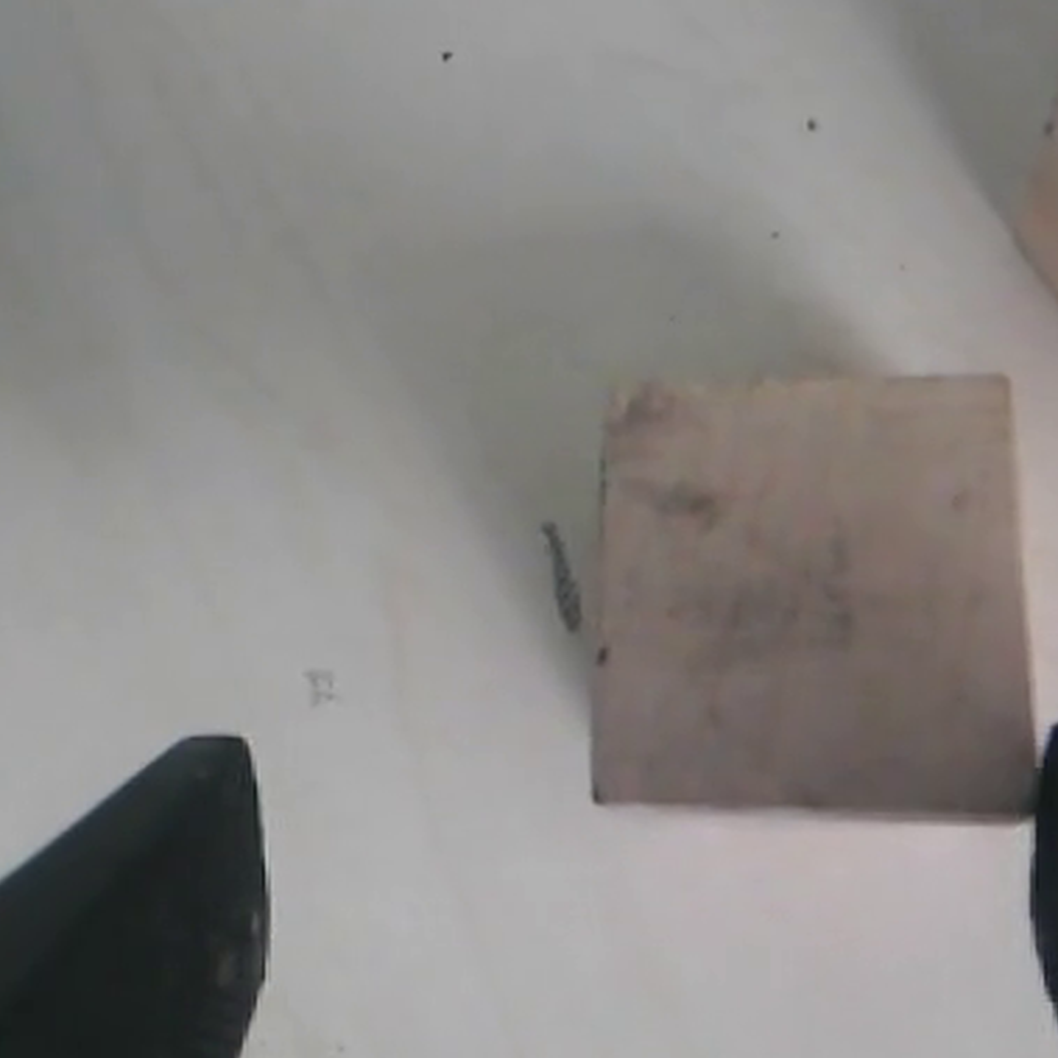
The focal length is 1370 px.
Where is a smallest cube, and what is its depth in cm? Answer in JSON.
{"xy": [813, 618], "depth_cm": 12.3}
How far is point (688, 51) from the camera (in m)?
0.188
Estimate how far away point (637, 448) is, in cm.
13.1
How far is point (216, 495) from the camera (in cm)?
17.8
